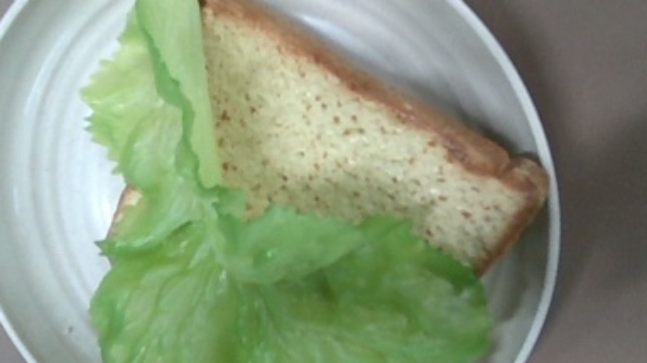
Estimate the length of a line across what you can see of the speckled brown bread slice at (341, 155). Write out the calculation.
Real size ≈ 10.1 cm
Opposite edges: (209, 79), (506, 250)
Size in the image = sqrt((506 - 209)^2 + (250 - 79)^2) = 343 px
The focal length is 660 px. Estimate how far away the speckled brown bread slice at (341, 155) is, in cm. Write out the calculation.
Distance from the camera = focal length * real size / size in the image = 660 * 10.1 / 343 = 19.4 cm
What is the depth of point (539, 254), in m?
0.196
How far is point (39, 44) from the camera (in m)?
0.215
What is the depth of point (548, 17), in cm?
20.2
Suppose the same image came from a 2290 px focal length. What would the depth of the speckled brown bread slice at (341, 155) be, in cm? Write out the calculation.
Distance from the camera = focal length * real size / size in the image = 2290 * 10.1 / 343 = 67.4 cm
